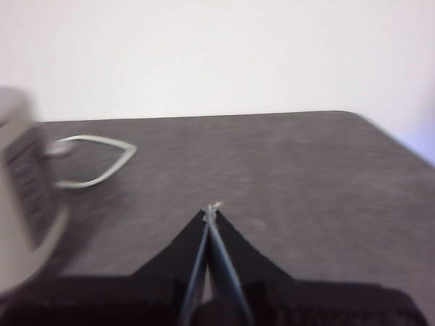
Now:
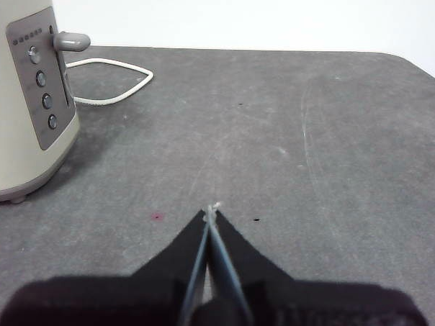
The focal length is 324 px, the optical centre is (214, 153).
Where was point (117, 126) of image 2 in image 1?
[102, 208]
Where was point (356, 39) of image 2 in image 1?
[317, 101]
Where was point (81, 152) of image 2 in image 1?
[68, 242]
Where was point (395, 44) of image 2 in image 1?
[352, 103]
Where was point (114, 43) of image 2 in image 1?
[95, 116]
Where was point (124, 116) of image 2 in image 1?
[109, 196]
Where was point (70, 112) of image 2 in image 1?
[58, 207]
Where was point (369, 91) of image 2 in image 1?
[332, 152]
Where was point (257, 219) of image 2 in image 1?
hidden
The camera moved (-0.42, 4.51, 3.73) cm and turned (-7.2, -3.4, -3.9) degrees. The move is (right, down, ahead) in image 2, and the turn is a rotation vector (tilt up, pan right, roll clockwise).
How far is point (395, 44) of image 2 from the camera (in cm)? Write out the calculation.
Match in image 1: (352, 103)
Lens distortion: small
Without the rotation = (352, 103) rotated by (7.2, 3.4, 3.9) degrees = (384, 69)
Parallax in y = 69 − 44 = 25 px
Pixels from centre = 69 − 153 = -84 px
Depth = (focal length × move down − pixels from centre × move ahead) / parallax = (324 × 4.51 − (-84) × 3.73) / 25 = (1461.24 − (-313.32)) / 25 = 1774.56 / 25 = 71.0 cm
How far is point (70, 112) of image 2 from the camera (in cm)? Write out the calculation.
Match in image 1: (58, 207)
Lens distortion: small
Without the rotation = (58, 207) rotated by (7.2, 3.4, 3.9) degrees = (81, 155)
Parallax in y = 155 − 112 = 43 px
Pixels from centre = 155 − 153 = 2 px
Depth = (focal length × move down − pixels from centre × move ahead) / parallax = (324 × 4.51 − 2 × 3.73) / 43 = (1461.24 − 7.46) / 43 = 1453.78 / 43 = 33.8 cm
